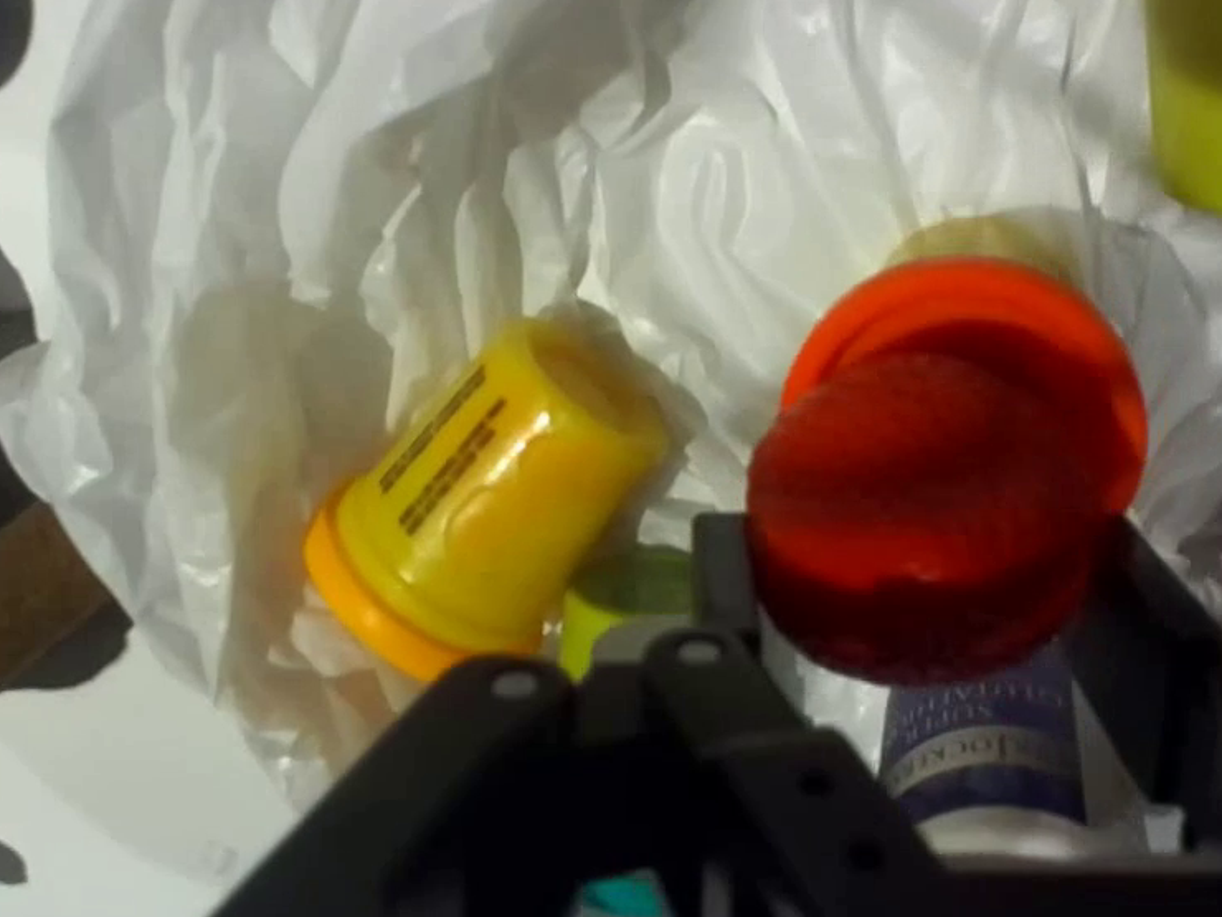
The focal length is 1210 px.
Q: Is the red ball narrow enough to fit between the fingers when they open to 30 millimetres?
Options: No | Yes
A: No
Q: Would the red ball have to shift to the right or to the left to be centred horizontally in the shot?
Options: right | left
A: left
